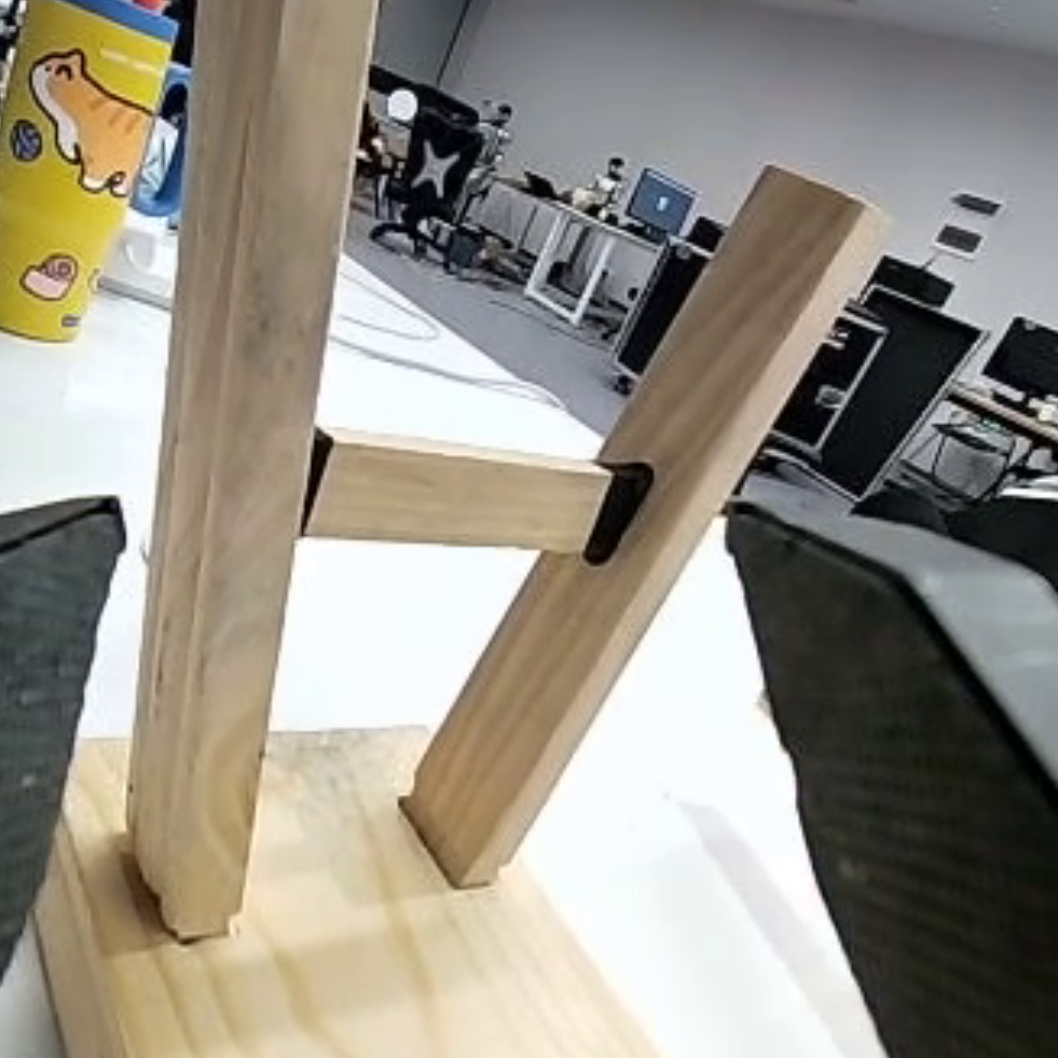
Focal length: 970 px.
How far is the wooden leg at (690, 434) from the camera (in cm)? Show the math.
Physical size ~ 21.4 cm
Endpoints: (440, 861), (833, 192)
Size in the image = sqrt((833 - 440)**2 + (861 - 192)**2) = 776 px
Depth = focal length * physical size / size in the image = 970 * 21.4 / 776 = 26.8 cm
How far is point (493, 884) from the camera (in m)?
0.283
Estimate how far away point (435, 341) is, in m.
1.055
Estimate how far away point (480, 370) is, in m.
1.005
